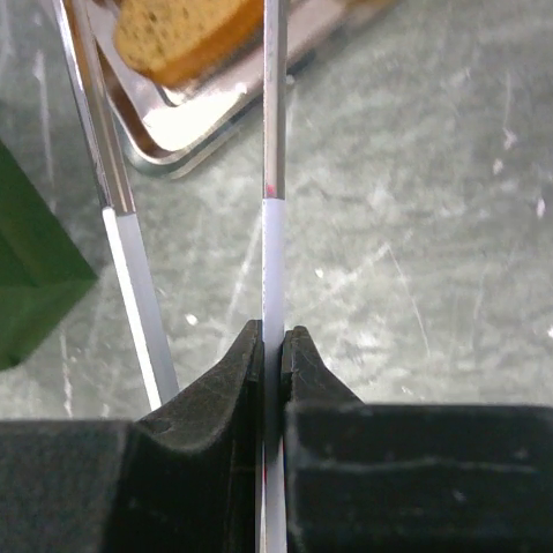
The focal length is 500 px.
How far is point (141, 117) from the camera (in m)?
0.349
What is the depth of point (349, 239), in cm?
30.4
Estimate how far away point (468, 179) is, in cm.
27.9
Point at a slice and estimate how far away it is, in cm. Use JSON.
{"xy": [177, 35], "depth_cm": 30.9}
